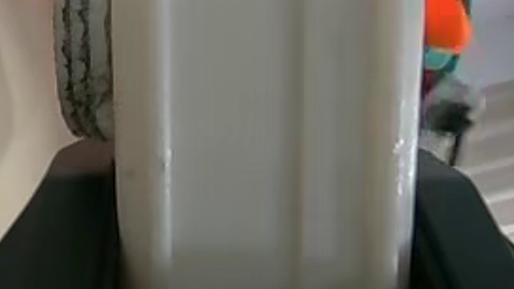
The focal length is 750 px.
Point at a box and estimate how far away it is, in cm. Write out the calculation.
Position in the image: (263, 127)
Edges: (118, 212), (412, 212)
Apparent size = 412 - 118 = 294 px
Real size ~ 2.6 cm
Distance from the camera = focal length * real size / apparent size = 750 * 2.6 / 294 = 6.6 cm
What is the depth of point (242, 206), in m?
0.06
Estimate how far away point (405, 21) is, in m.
0.07
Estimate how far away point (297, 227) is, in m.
0.06
